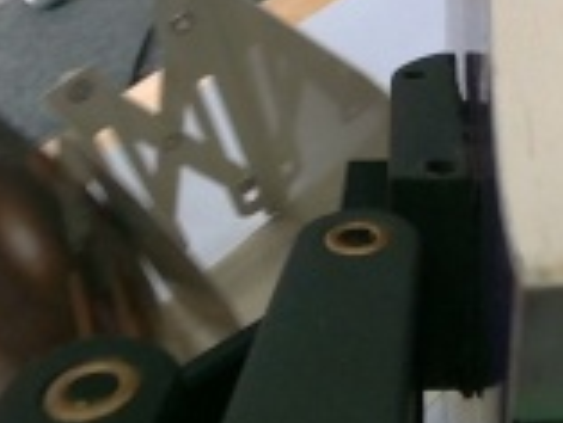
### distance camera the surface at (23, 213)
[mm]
278

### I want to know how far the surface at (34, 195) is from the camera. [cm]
29.3

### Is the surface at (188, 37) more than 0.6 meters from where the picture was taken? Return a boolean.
False

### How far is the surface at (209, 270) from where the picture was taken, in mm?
428

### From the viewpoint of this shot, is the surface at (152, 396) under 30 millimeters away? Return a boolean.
False

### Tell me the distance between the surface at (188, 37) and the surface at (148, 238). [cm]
8.7

